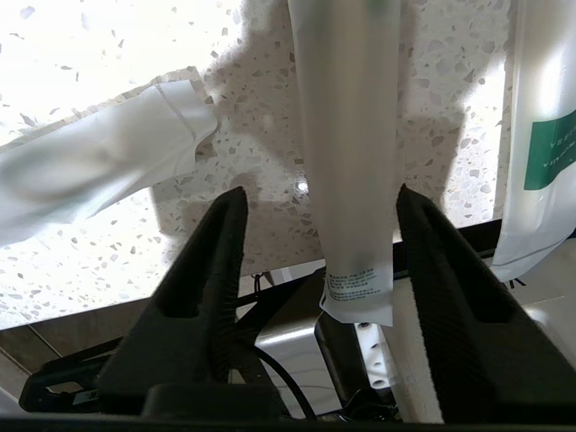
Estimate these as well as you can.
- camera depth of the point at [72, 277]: 173 millimeters
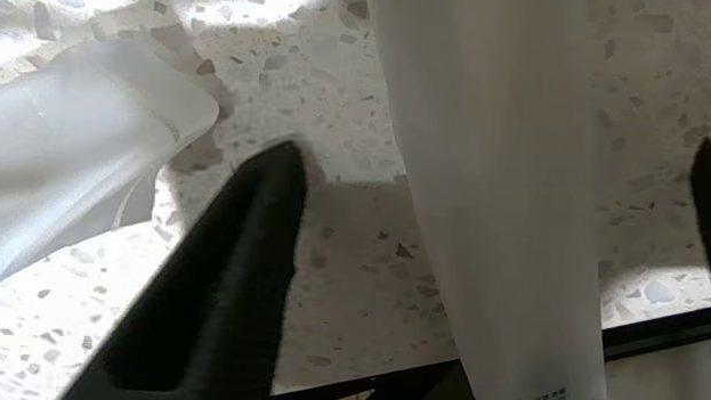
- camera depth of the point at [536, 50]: 105 millimeters
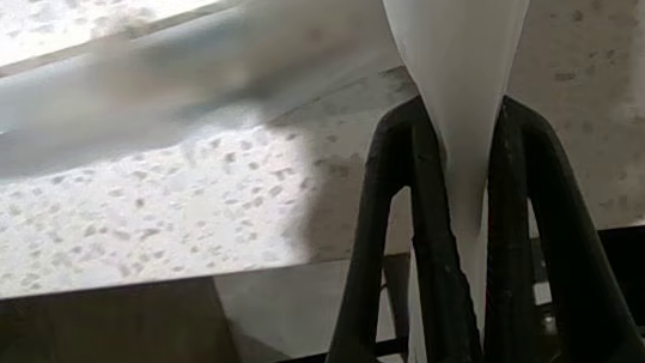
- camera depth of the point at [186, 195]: 240 millimeters
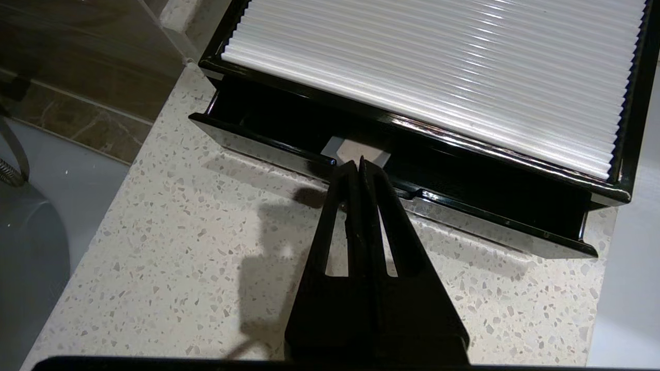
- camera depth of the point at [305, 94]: 168 millimeters
